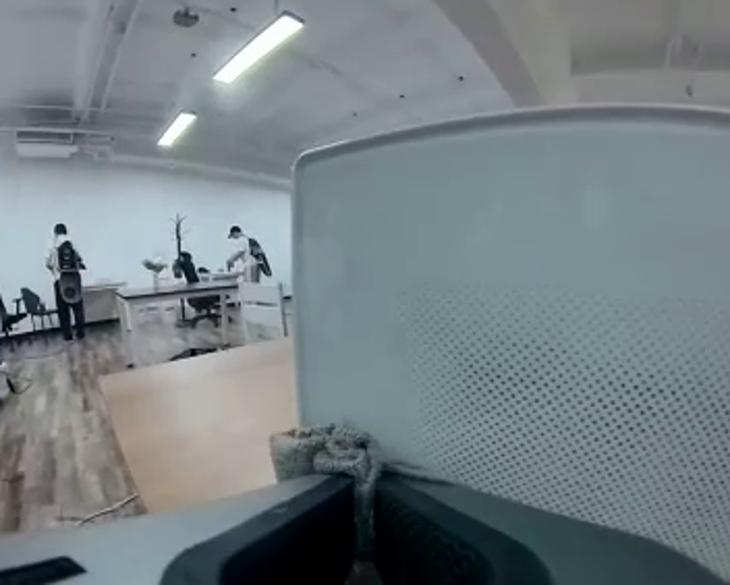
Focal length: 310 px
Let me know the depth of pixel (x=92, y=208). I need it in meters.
Roughly 4.295 meters
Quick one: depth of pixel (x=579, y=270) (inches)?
Roughly 2.7 inches
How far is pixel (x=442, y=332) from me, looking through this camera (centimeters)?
Roughly 9.0 centimeters
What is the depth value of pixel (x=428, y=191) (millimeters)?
Roughly 89 millimeters
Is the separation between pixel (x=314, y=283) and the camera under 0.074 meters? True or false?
False
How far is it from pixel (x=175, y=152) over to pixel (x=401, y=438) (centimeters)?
Roughly 650.6 centimeters
